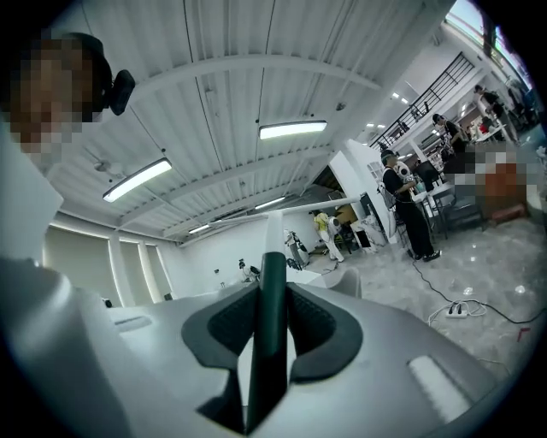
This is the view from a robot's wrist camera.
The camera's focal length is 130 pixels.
I want to know how far the surface at (181, 287) is from the surface at (371, 277).
=> 5.47 m
Could you work out the distance between the surface at (152, 232) and the surface at (246, 244)?
=> 3.38 m
Need to know if the surface at (208, 288) is further from the camera than the surface at (371, 277).
=> Yes
